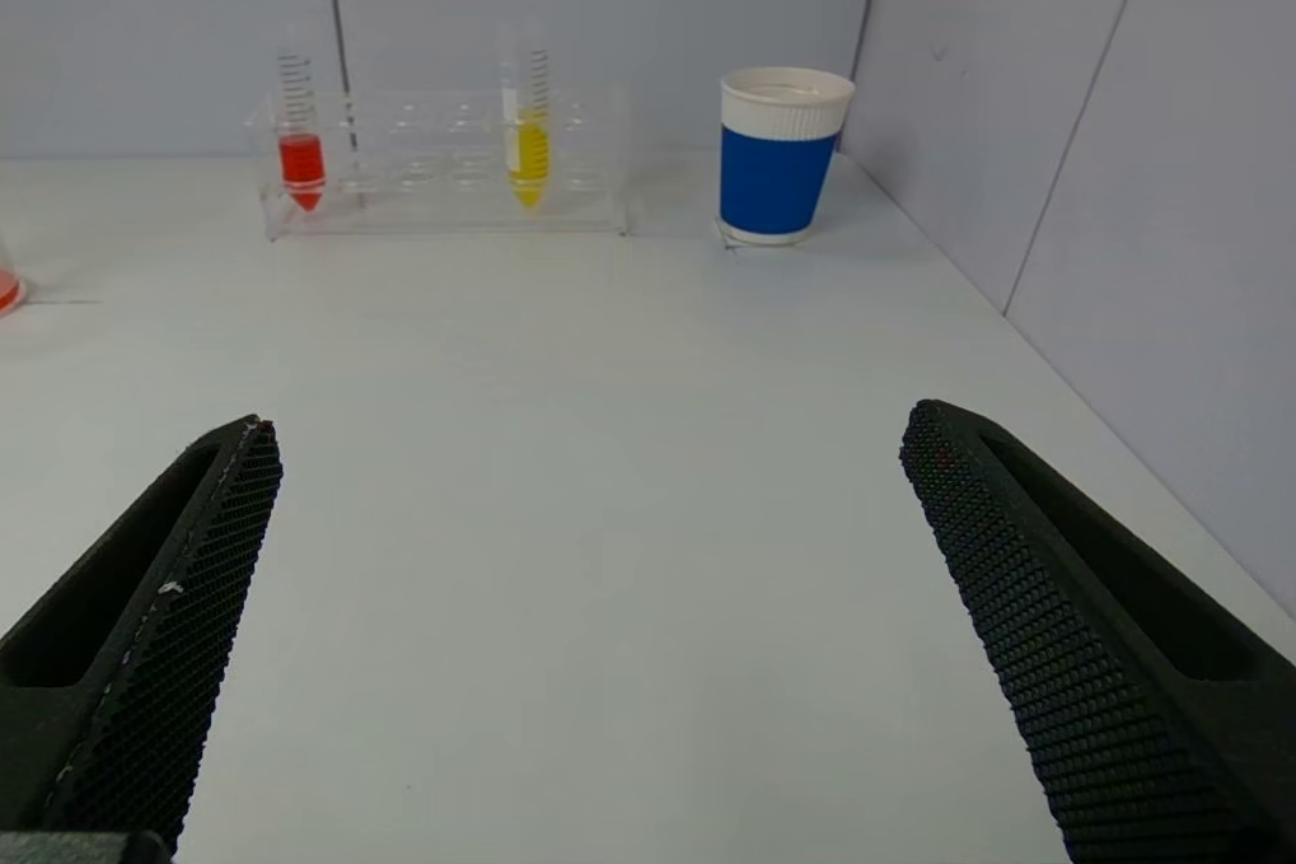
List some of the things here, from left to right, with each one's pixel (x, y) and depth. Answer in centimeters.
- test tube: [300, 152], 52.8 cm
- clear test tube rack: [429, 162], 61.9 cm
- test tube: [524, 61], 49.3 cm
- blue paper cup: [781, 126], 47.2 cm

